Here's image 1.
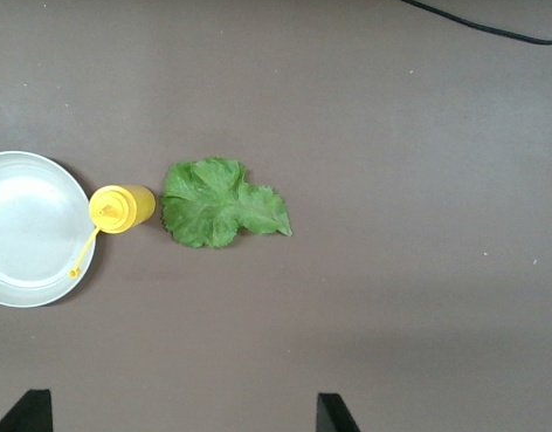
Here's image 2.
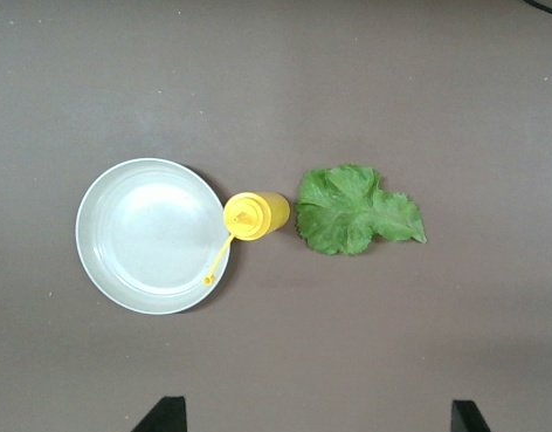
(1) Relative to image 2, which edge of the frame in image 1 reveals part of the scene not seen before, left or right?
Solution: right
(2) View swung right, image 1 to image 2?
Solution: no
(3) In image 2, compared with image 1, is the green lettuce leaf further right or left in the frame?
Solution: right
